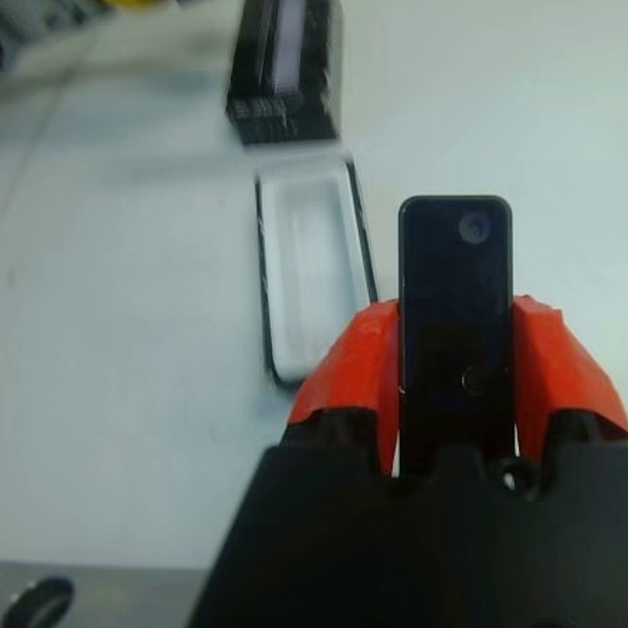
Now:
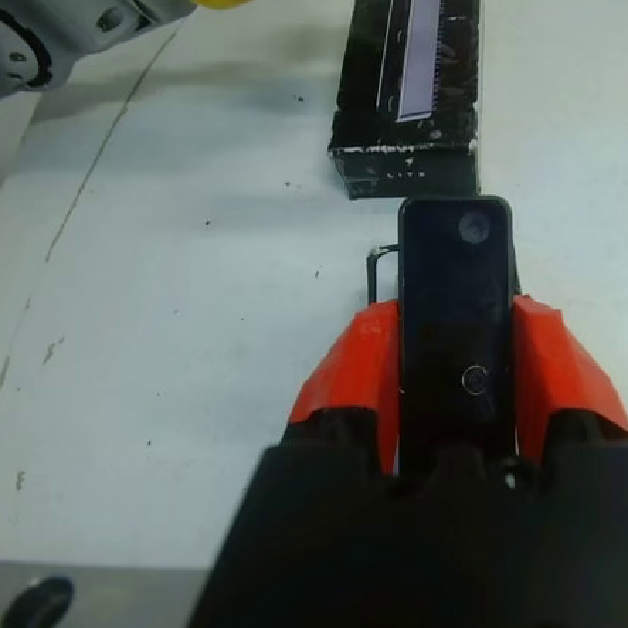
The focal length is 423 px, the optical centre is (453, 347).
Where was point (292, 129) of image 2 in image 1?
[197, 103]
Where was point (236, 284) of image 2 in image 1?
[160, 211]
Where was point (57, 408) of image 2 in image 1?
[24, 308]
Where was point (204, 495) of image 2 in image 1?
[147, 348]
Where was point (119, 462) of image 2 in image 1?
[79, 336]
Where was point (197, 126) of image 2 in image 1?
[120, 105]
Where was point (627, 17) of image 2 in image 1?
[445, 19]
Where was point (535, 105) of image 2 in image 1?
[379, 80]
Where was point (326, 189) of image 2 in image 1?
[226, 143]
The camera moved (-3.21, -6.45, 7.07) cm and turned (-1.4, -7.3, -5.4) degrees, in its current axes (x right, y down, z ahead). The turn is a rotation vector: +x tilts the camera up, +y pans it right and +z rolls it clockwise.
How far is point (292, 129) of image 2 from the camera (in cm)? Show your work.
Match in image 1: (197, 103)
Lens distortion: small
Without the rotation = (197, 103) rotated by (1.4, 7.3, 5.4) degrees = (285, 85)
Shift in y = 85 - 129 = -44 px
Pixels from centre = 85 - 347 = -262 px
Depth = (focal length * move down - pixels from centre * move ahead) / shift = (423 * (-6.45) - (-262) * 7.07) / (-44) = (-2728.35 - (-1852.34)) / (-44) = -876.01 / (-44) = 19.9 cm
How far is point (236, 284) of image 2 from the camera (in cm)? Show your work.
Match in image 1: (160, 211)
Lens distortion: small
Without the rotation = (160, 211) rotated by (1.4, 7.3, 5.4) degrees = (245, 187)
Shift in y = 187 - 284 = -97 px
Pixels from centre = 187 - 347 = -160 px
Depth = (focal length * move down - pixels from centre * move ahead) / shift = (423 * (-6.45) - (-160) * 7.07) / (-97) = (-2728.35 - (-1131.2)) / (-97) = -1597.15 / (-97) = 16.5 cm
